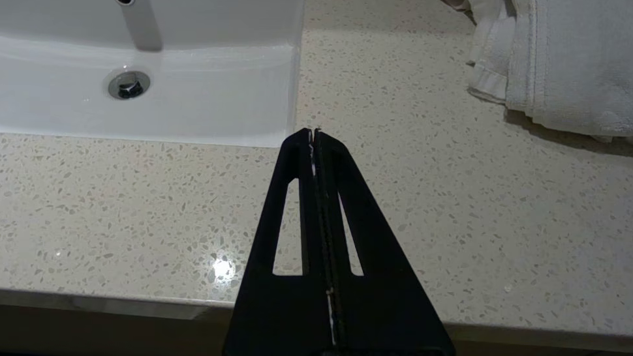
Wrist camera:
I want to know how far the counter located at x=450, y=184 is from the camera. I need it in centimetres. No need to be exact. 27 centimetres.
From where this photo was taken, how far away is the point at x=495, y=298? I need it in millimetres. 227 millimetres.
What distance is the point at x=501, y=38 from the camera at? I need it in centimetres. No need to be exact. 30 centimetres.
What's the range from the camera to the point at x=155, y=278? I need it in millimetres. 213 millimetres.
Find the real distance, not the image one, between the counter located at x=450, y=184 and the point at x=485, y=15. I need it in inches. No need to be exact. 8 inches.
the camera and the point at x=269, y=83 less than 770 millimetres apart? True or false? True.
